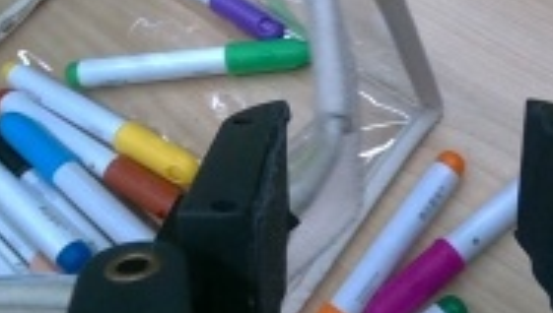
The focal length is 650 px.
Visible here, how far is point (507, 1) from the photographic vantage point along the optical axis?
333 mm

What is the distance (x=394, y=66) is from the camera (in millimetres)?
331

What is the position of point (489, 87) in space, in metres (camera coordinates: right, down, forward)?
(0.108, -0.035, 0.315)

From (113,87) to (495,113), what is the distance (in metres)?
0.204

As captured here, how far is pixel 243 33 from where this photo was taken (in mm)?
358

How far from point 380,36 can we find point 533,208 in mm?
260

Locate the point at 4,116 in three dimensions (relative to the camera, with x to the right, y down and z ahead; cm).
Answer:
(-13.7, -2.1, 34.4)

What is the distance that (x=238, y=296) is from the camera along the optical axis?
2.95 inches

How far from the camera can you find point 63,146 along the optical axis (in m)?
0.338

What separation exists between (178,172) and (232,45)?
0.074m

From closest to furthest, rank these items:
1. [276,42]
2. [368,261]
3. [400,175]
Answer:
[368,261], [400,175], [276,42]

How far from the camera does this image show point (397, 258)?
0.921ft

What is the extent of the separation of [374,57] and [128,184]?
13.9cm

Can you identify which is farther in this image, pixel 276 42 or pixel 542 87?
pixel 276 42

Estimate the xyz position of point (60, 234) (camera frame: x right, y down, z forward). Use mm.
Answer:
(-97, 35, 309)

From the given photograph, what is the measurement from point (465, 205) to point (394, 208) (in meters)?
0.033

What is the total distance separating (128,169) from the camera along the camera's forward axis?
32.1 centimetres

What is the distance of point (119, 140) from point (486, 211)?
7.04 inches

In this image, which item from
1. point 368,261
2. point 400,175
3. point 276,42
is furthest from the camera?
point 276,42

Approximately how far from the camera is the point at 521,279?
0.275m

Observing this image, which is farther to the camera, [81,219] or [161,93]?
[161,93]

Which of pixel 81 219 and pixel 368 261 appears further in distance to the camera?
pixel 81 219

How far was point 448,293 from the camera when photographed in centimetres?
28.0
